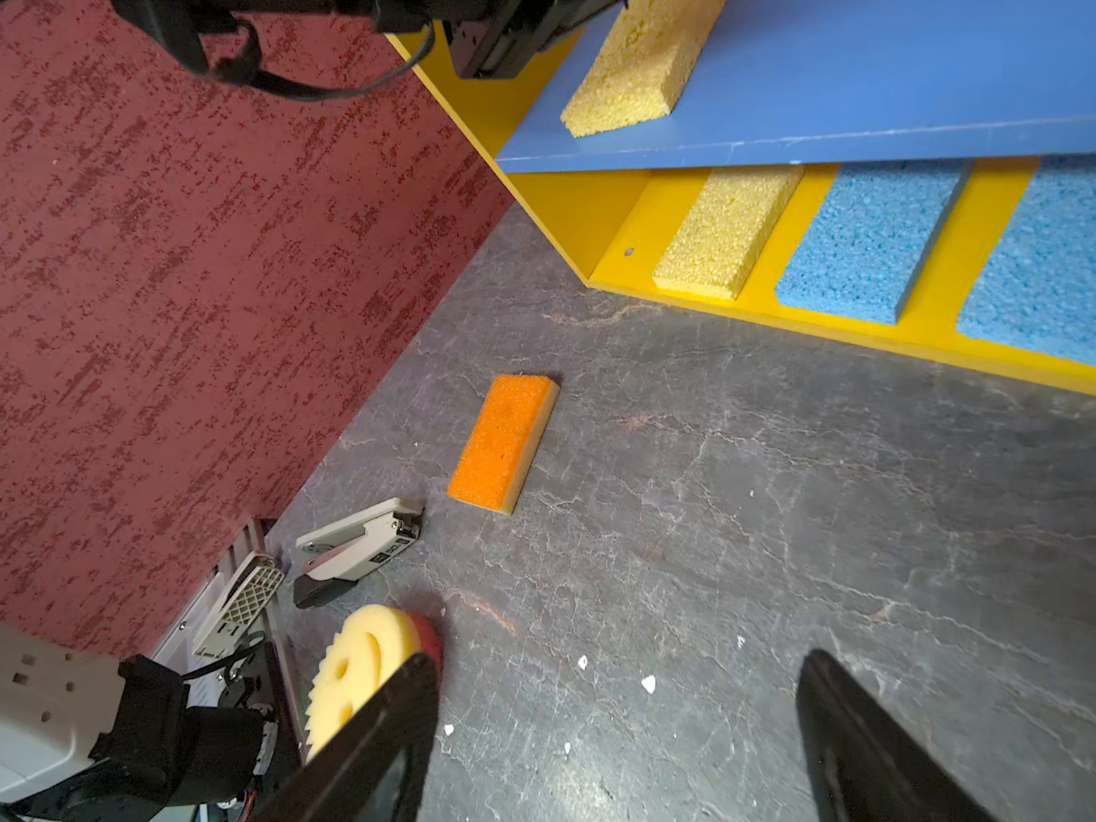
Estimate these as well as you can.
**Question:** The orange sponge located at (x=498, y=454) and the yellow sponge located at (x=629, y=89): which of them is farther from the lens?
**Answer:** orange sponge

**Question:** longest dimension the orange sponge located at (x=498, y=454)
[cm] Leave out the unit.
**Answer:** 11.5

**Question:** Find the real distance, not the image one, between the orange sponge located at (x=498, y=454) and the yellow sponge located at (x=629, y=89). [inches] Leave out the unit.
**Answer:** 10.5

